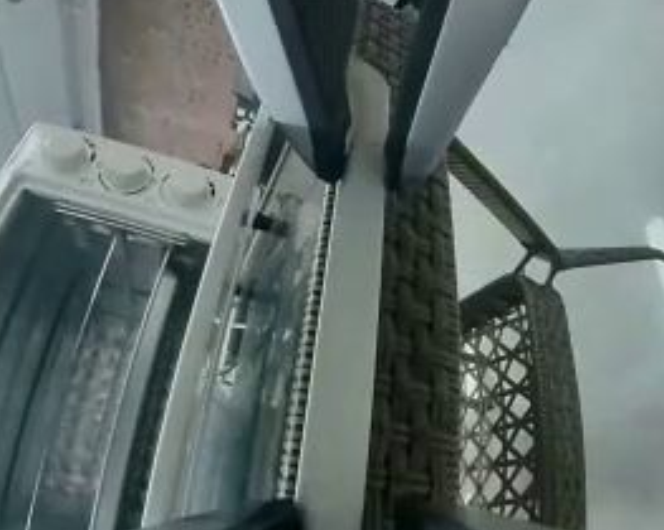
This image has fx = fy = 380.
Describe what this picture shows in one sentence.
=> A gripper reaches toward the open glass door of a small white oven with three knobs, with brown woven furniture next to it on a pale floor.
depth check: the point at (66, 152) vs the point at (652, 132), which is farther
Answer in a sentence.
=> The point at (652, 132) is the farther one.
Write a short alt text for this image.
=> A gripper at the open door of a white countertop oven beside brown woven furniture.
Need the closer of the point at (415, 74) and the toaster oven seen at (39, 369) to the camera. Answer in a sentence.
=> The point at (415, 74) is in front.
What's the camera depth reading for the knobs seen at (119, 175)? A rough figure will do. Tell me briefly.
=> Close to 0.34 m.
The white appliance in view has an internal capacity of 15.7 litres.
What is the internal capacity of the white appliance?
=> The white appliance has an internal capacity of 15.7 litres.
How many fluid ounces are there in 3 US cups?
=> There are 24 US fluid ounces in 3 US cups.
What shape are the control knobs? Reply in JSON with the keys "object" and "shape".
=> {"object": "control knobs", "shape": "round"}
